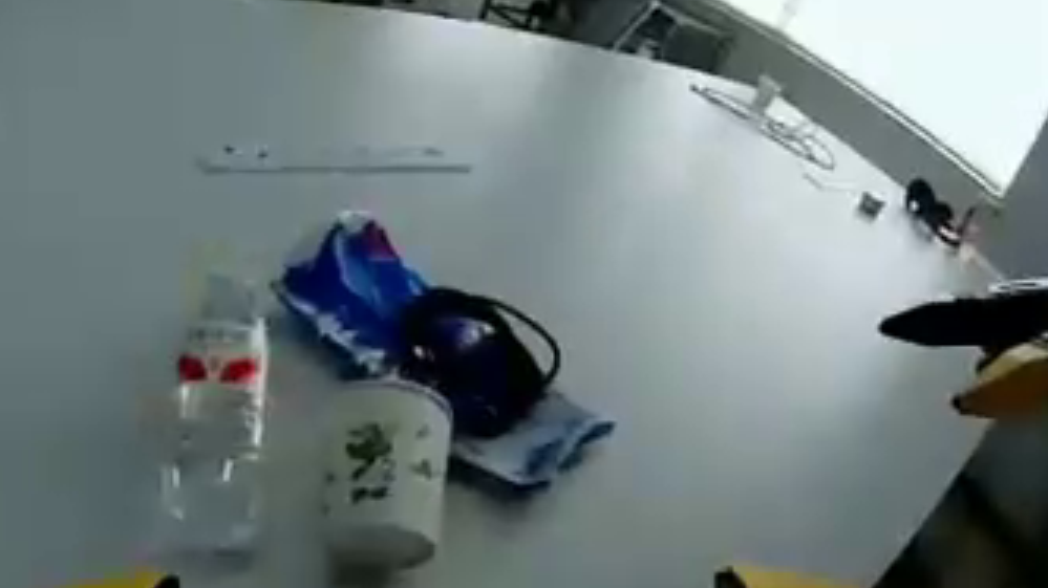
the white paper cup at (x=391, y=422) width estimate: 0.057 metres
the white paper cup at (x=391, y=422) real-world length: 0.096 metres
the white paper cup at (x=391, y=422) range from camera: 0.319 metres
